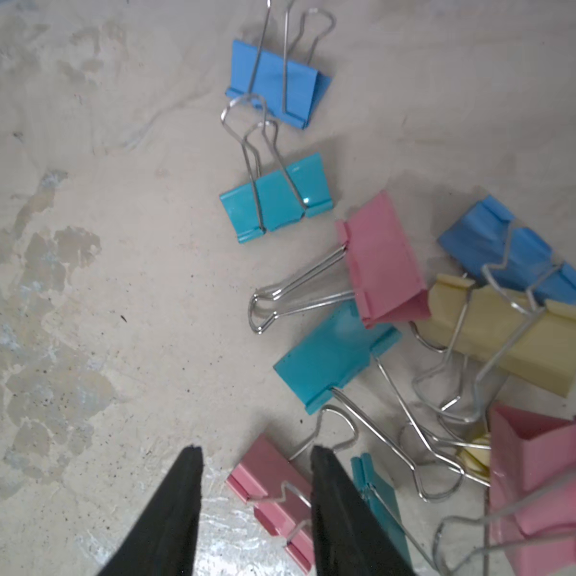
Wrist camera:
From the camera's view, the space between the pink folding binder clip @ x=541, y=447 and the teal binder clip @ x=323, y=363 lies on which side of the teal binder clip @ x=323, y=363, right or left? right
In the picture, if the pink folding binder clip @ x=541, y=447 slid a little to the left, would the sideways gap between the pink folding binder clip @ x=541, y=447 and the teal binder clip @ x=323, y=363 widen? no
